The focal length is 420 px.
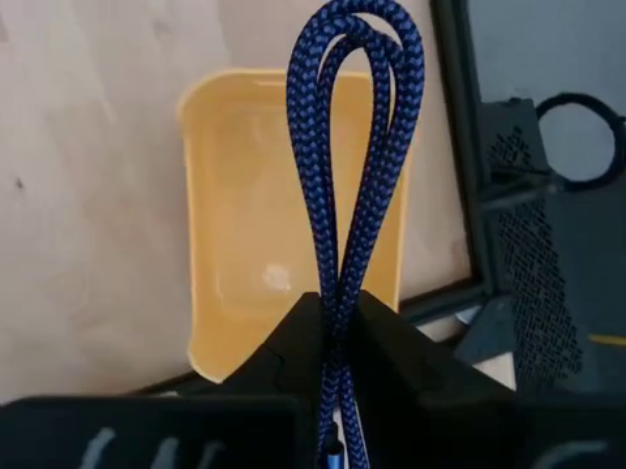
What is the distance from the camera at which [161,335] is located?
1.126 feet

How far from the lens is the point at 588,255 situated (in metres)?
1.441

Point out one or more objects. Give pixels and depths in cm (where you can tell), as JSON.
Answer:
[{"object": "bin", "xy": [258, 196], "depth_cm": 33.3}, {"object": "large black ring", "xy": [574, 130]}, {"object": "bluish-purple USB-C cable", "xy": [357, 130]}]

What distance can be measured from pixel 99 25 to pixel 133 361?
26.2cm

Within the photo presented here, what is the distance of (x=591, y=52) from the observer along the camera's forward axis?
126.5 centimetres

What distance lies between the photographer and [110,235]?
1.032 feet

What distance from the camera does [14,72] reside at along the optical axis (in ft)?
0.901

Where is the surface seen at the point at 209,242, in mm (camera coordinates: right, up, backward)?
(-84, -7, -330)

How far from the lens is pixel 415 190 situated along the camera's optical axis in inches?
14.24

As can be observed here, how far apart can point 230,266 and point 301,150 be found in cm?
26.5

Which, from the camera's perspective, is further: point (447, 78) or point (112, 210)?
point (447, 78)

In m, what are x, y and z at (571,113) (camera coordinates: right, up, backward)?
(0.739, 0.346, -1.244)

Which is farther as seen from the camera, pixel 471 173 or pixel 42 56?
pixel 471 173

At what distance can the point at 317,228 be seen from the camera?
93 mm

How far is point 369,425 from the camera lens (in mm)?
77

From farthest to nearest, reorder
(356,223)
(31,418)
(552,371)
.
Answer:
1. (552,371)
2. (356,223)
3. (31,418)

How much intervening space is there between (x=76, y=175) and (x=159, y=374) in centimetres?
17.9

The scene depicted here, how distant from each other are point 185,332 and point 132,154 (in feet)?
0.500
